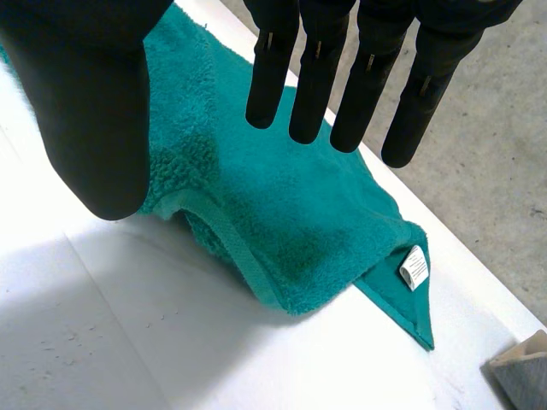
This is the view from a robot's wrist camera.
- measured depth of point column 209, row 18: 564 mm
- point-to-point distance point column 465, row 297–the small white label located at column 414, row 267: 131 mm
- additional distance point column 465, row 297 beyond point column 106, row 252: 220 mm
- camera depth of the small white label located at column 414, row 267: 282 mm
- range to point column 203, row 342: 141 mm
